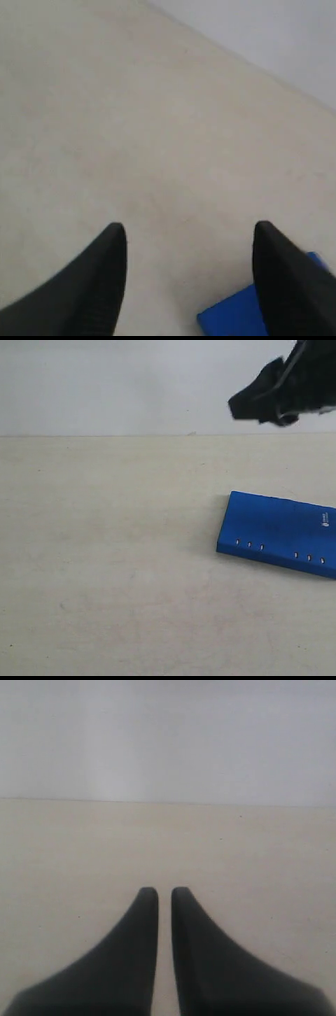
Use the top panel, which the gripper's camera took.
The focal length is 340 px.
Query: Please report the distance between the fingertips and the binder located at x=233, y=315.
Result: 260 millimeters
